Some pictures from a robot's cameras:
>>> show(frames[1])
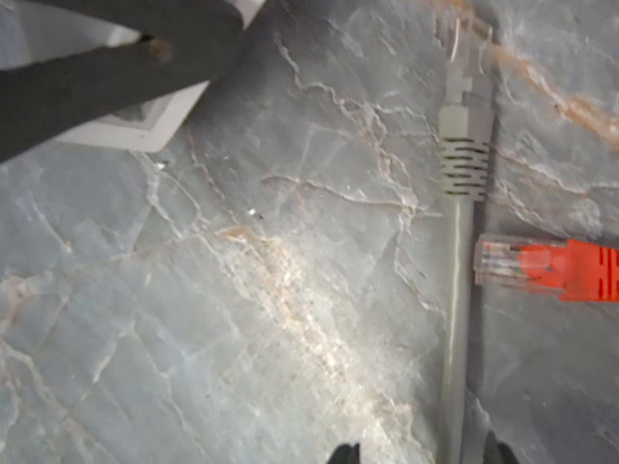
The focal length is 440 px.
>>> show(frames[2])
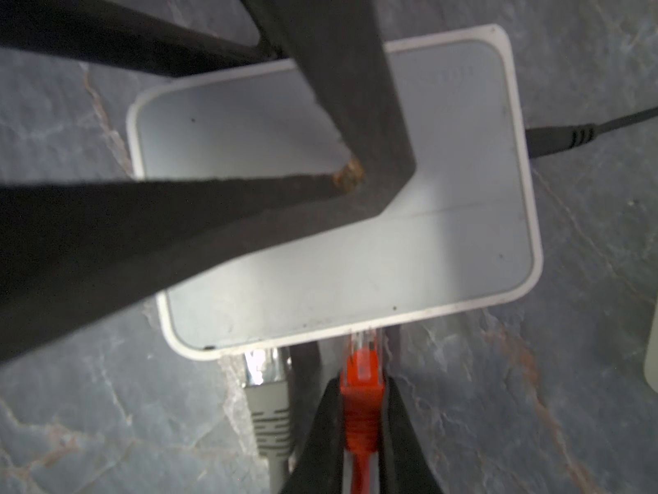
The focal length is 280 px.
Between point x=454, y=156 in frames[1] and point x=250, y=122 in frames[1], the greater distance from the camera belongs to point x=250, y=122 in frames[1].
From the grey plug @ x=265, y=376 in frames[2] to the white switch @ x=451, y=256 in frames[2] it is 6.9cm.
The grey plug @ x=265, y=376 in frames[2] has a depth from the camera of 9.5cm.
